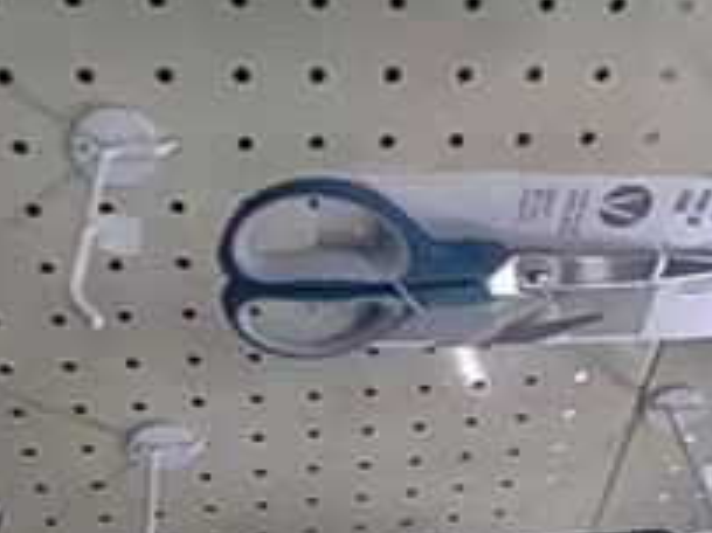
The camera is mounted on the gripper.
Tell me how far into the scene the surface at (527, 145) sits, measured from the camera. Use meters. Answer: 0.319 metres.
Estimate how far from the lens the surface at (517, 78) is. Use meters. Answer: 0.299 metres.
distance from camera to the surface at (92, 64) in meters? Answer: 0.277 metres.
